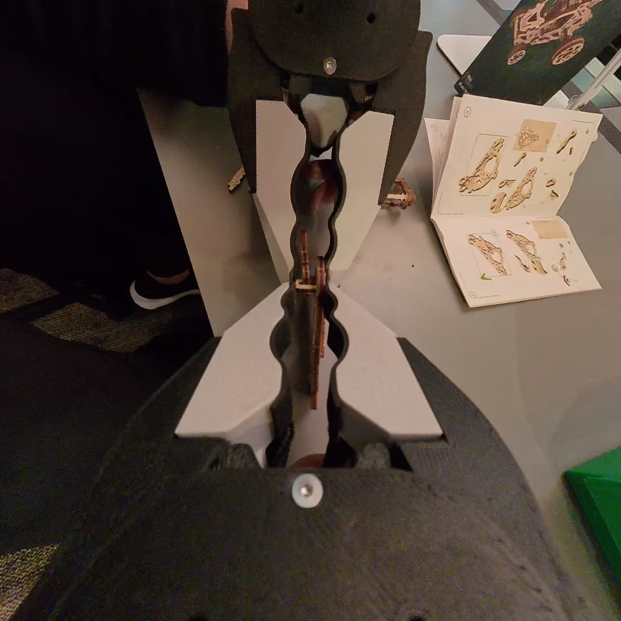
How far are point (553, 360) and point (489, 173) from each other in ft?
0.56

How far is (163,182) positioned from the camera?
0.37 metres

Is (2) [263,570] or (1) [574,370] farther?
(1) [574,370]

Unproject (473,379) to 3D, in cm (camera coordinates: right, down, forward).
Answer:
(12.0, 5.1, 19.2)

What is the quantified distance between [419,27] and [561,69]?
0.777 feet

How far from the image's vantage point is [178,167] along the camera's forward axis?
207mm

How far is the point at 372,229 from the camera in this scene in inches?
8.85

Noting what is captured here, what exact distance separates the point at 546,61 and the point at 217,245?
35.8 cm

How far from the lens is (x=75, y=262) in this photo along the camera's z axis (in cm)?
54.9

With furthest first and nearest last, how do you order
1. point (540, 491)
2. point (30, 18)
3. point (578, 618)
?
point (30, 18) > point (540, 491) > point (578, 618)

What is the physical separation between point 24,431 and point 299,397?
21.1 cm

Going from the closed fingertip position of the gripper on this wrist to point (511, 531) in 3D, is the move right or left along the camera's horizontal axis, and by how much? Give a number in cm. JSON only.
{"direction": "right", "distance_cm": 3.6}

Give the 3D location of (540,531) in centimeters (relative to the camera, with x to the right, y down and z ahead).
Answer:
(4.2, 4.0, 4.8)

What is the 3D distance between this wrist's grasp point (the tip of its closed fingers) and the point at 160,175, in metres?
0.34

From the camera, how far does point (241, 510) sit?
0.05 meters

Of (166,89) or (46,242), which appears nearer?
(166,89)

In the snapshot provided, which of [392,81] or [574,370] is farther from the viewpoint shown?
[574,370]

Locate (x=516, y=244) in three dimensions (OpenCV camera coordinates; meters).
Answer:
(0.194, -0.062, 0.246)

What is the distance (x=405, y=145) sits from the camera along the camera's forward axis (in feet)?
0.43

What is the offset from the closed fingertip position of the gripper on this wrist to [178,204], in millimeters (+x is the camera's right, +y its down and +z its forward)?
(-99, -64, 43)

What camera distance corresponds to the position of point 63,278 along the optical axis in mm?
653

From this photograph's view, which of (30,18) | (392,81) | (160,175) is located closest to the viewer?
(392,81)

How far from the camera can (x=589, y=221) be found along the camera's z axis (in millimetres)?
291

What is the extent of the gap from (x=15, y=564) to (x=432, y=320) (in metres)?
1.00

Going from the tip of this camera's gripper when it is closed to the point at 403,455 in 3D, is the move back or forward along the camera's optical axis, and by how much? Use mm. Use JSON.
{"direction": "back", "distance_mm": 92}

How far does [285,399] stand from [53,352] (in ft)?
0.94

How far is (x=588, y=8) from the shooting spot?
0.22 metres
